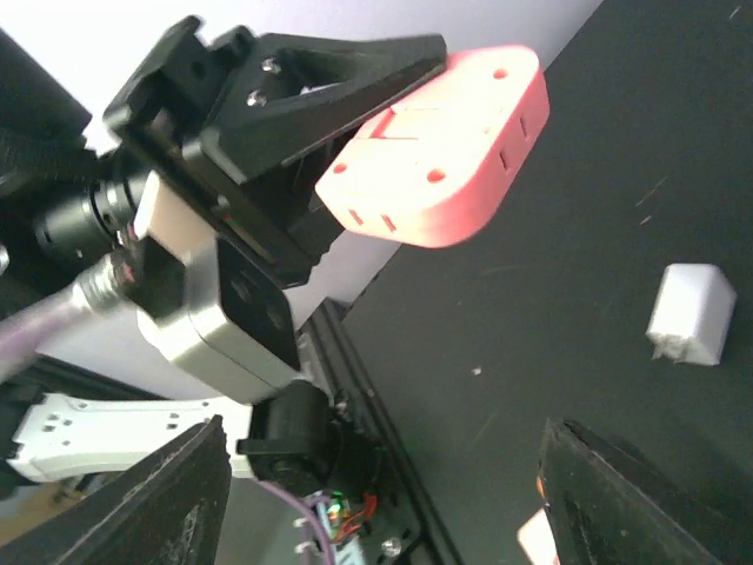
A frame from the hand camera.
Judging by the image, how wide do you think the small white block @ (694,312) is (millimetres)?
Around 51 millimetres.

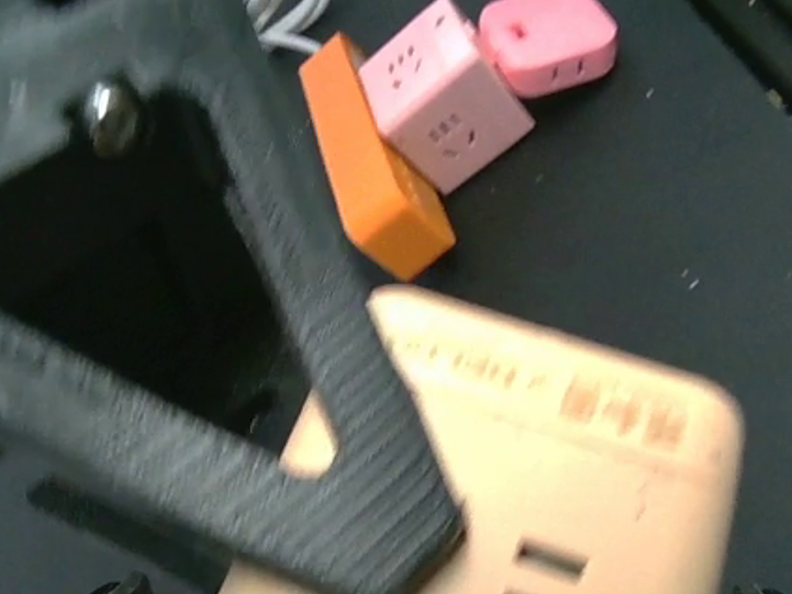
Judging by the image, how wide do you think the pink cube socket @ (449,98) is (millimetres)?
Around 60 millimetres.

